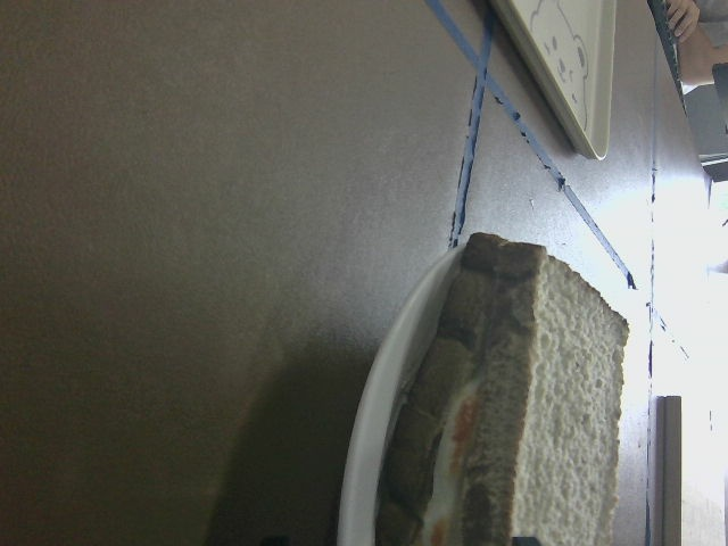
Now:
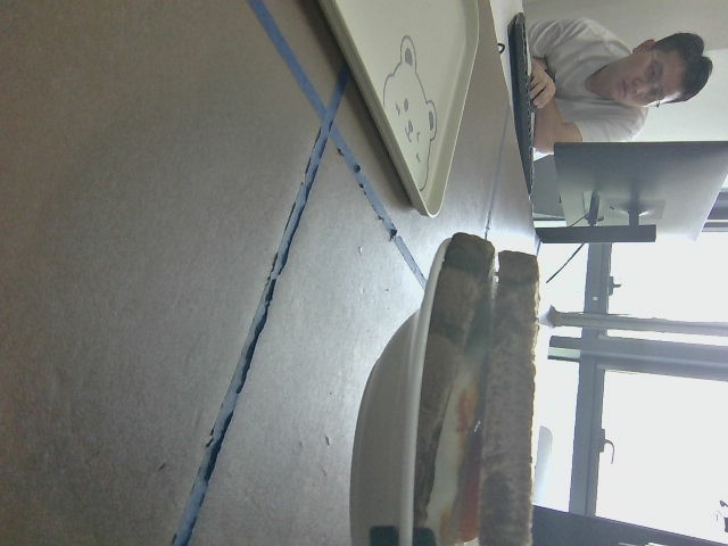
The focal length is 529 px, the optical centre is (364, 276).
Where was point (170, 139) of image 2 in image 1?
[343, 103]
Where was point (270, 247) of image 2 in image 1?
[447, 206]
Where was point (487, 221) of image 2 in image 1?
[652, 162]
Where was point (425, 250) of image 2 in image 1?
[596, 199]
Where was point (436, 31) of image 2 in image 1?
out of view
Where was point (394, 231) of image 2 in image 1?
[562, 180]
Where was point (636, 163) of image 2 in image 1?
out of view
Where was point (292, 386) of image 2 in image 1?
hidden
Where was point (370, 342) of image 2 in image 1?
hidden
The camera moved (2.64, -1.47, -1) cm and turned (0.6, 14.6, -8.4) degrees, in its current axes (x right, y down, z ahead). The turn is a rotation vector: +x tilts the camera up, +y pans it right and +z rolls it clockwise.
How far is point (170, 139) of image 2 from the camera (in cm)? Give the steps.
Match in image 1: (343, 103)
Lens distortion: small
Corrected for the turn = (343, 103) rotated by (-0.6, -14.6, 8.4) degrees = (231, 91)
Shift in x = 231 − 170 = 61 px
Pixels from centre = 231 − 364 = -133 px
Depth = (focal length × move right − pixels from centre × move ahead) ÷ shift = (529 × 2.64 − (-133) × (-1)) ÷ 61 = (1396.56 − 133) ÷ 61 = 1263.56 ÷ 61 = 20.7 cm
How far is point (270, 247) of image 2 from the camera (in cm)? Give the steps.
Match in image 1: (447, 206)
Lens distortion: small
Corrected for the turn = (447, 206) rotated by (-0.6, -14.6, 8.4) degrees = (321, 215)
Shift in x = 321 − 270 = 51 px
Pixels from centre = 321 − 364 = -43 px
Depth = (focal length × move right − pixels from centre × move ahead) ÷ shift = (529 × 2.64 − (-43) × (-1)) ÷ 51 = (1396.56 − 43) ÷ 51 = 1353.56 ÷ 51 = 26.5 cm
